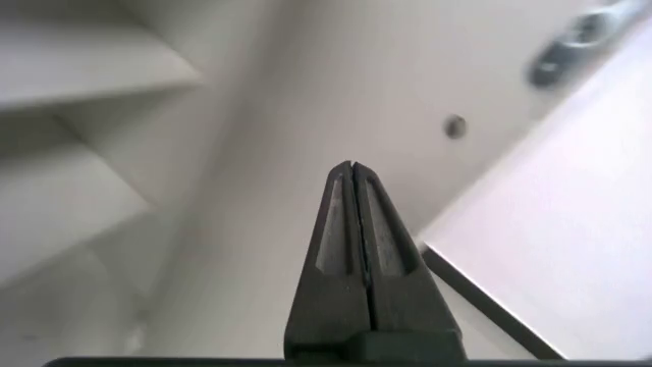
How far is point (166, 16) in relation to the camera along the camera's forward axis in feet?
0.963

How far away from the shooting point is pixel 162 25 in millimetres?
298

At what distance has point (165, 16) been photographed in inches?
11.56
